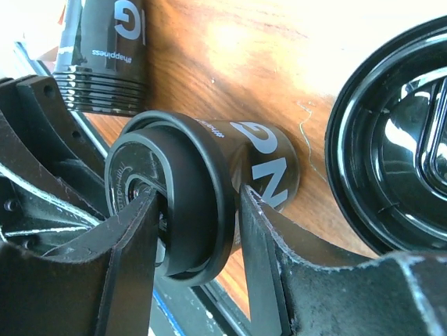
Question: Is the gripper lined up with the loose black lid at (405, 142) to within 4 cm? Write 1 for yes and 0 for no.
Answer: 0

